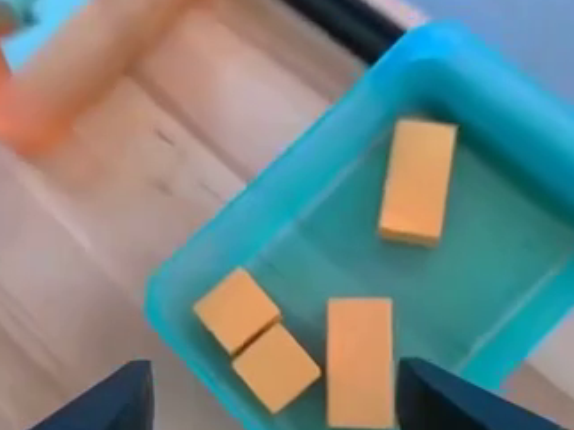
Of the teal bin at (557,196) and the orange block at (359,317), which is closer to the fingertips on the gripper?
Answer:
the orange block
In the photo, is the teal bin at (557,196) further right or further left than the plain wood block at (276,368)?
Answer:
right
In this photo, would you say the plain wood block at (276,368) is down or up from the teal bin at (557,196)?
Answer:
down
